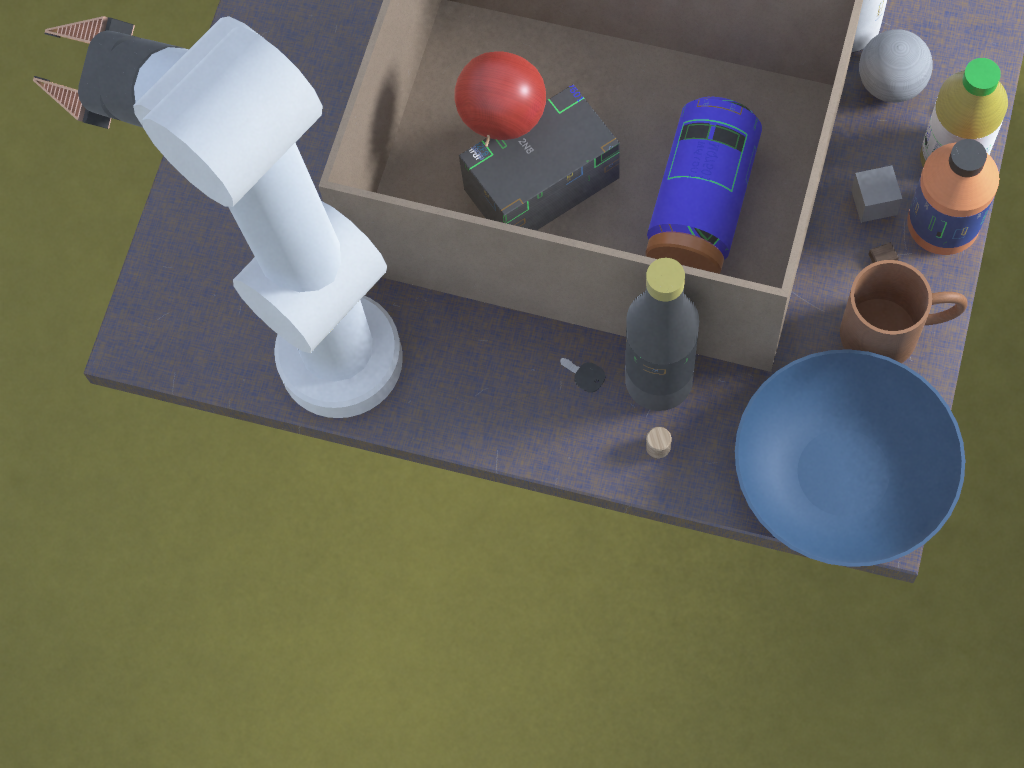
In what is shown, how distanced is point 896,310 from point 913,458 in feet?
0.465

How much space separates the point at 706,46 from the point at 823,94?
0.389ft

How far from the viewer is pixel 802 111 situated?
180.1 centimetres

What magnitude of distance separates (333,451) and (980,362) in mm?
878

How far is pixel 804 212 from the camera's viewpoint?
5.191ft

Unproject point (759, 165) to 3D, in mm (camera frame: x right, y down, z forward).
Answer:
(229, -202, 1784)

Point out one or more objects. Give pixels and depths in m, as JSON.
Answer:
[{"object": "bottle", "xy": [953, 197], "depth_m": 1.655}, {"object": "block", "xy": [876, 193], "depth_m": 1.734}]

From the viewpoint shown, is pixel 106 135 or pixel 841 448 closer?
pixel 841 448

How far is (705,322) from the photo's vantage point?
1.653m

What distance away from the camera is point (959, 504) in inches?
99.37

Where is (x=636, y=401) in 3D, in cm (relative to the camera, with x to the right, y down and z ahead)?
(11.0, 1.6, 170.9)

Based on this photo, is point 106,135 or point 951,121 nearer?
point 951,121

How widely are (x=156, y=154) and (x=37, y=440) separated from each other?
45.1 centimetres

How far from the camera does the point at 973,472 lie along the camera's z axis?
8.328 ft

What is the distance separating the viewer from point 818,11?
1.700 m

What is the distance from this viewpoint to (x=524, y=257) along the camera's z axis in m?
1.631

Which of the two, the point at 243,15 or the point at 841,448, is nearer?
the point at 841,448

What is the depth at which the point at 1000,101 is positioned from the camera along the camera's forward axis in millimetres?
1663
